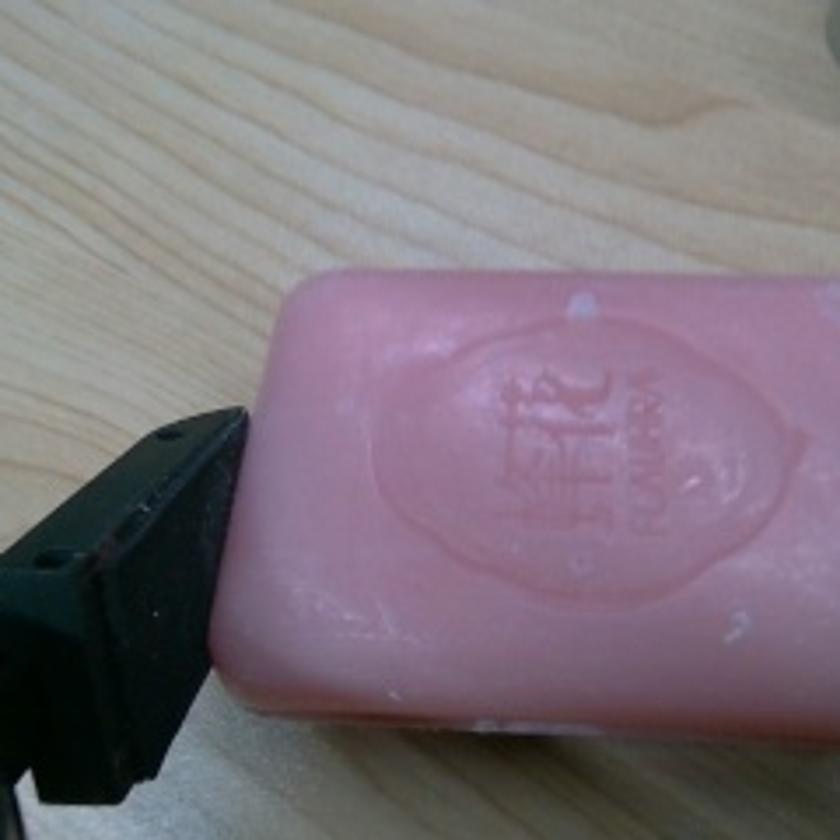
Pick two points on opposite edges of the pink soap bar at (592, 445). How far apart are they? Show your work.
Physical size ≈ 4.6 cm
Endpoints: (584, 729), (597, 274)
Size in the image = √((597 − 584)² + (729 − 274)²) = 455 px
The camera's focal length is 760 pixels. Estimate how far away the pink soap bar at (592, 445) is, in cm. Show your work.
Distance from the camera = focal length × physical size ÷ size in the image = 760 × 4.6 ÷ 455 = 7.7 cm
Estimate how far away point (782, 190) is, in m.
0.129
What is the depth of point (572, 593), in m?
0.070
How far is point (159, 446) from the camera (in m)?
0.079
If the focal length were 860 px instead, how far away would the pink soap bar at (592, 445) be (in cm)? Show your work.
Distance from the camera = focal length × physical size ÷ size in the image = 860 × 4.6 ÷ 455 = 8.7 cm
